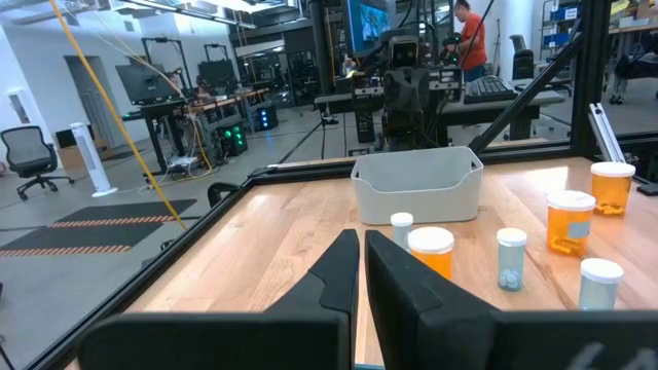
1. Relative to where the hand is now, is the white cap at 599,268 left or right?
Right
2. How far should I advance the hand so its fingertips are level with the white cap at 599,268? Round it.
13 centimetres
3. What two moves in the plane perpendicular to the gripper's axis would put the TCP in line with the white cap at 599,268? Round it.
20 centimetres right, 10 centimetres down
